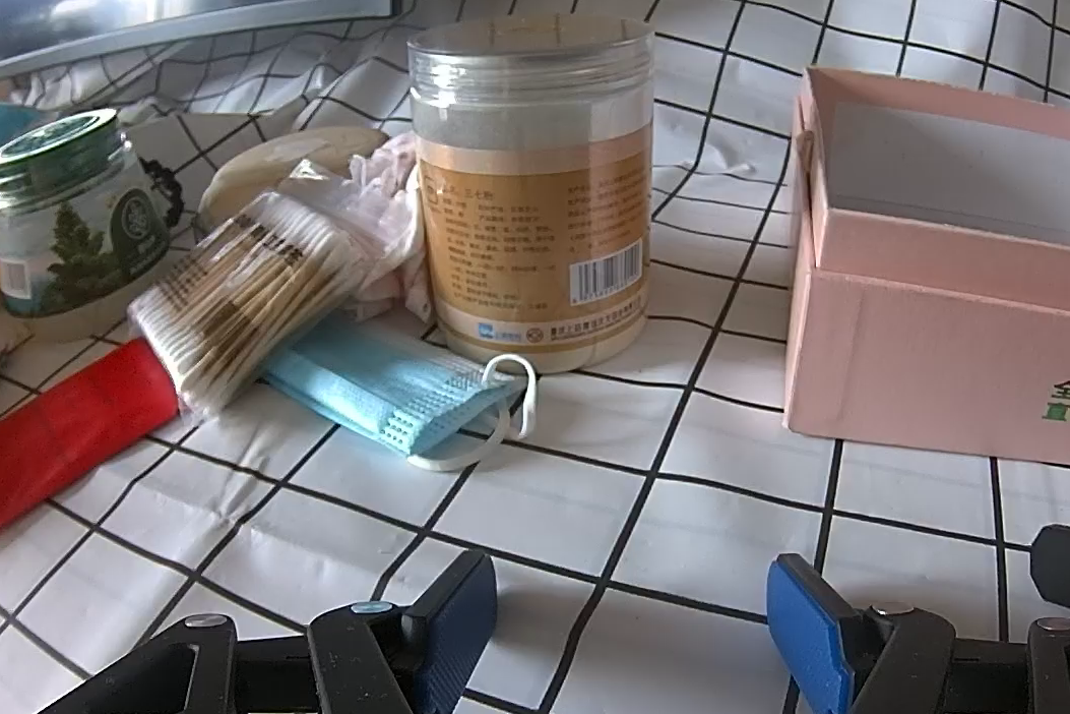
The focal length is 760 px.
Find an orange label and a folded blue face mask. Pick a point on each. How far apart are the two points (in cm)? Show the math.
Orange label: pixel (533, 198), depth ≈ 20.4 cm
Folded blue face mask: pixel (396, 392), depth ≈ 21.2 cm
Difference across the image ≈ 6.7 cm
Depth difference = 21.2 - 20.4 = 0.8 cm
Distance = √(difference across the image² + depth difference²) = √(6.7² + 0.8²) = 6.7 cm
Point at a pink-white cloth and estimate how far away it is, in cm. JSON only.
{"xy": [385, 198], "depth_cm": 24.5}
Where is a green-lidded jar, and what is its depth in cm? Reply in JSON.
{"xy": [71, 221], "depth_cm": 23.3}
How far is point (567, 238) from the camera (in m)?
0.214
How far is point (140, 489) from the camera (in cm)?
19.0
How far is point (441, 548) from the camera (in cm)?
17.9
